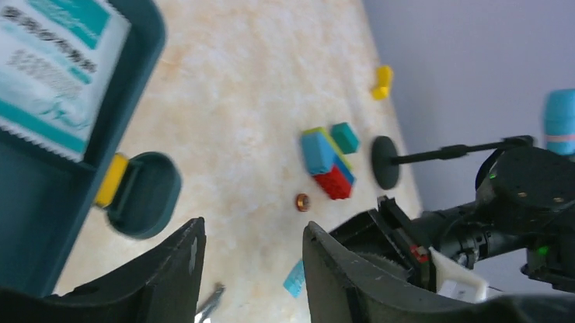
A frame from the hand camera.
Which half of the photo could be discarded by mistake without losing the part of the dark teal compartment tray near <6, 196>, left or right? Right
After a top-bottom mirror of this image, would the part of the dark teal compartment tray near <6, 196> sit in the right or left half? Left
